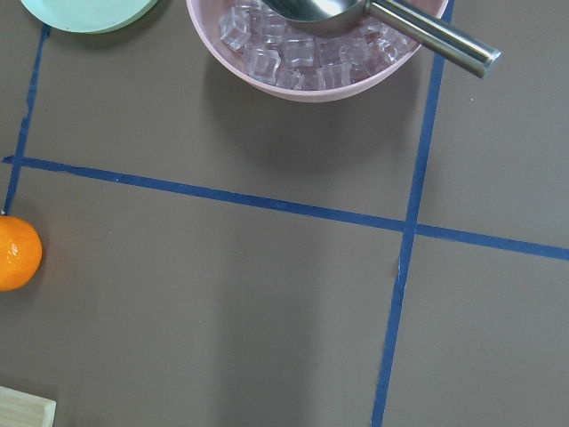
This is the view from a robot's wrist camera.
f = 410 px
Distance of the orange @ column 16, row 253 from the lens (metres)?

The distance between the lens and the orange @ column 16, row 253 is 0.378 metres.

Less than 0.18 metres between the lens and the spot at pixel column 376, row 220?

Nope.

